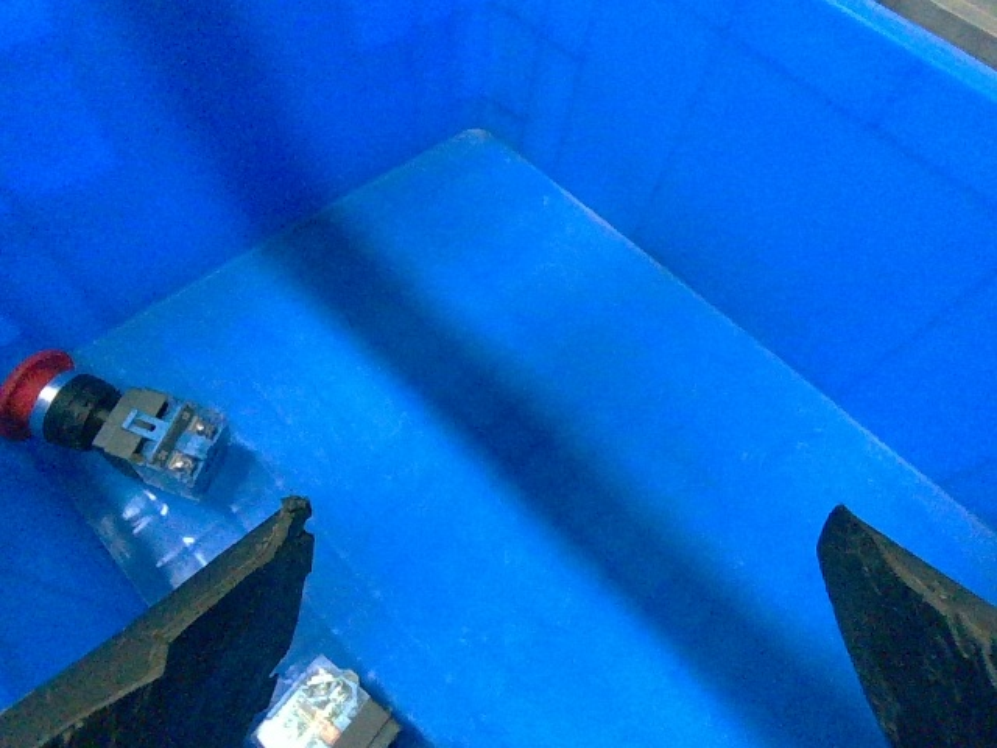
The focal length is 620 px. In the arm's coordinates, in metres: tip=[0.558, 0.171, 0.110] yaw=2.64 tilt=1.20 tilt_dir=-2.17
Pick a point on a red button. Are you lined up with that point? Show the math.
Red button: pixel (109, 419)
Where the gripper would land, going straight down: (418, 721)
Offset right in the image ≈ -0.138 m
Offset up in the image ≈ 0.095 m
Image right, in the arm's axes = (cos(yaw), sin(yaw)) = (cos(2.64), sin(2.64)) = (-0.877, 0.481)
Image up, in the arm's axes = (-sin(yaw), cos(yaw)) = (-0.481, -0.877)
Move = offset right × image right + offset up × image up = -0.138 × (-0.877, 0.481) + 0.095 × (-0.481, -0.877) = (0.075, -0.150) m
Target = tip + move = (0.558, 0.171) + (0.075, -0.150) = (0.633, 0.021) m
Length of the move = √(0.075² + (-0.150)²) = 0.168 m
Lined up (within 0.02 m)? 0.168 ≥ 0.02, so no
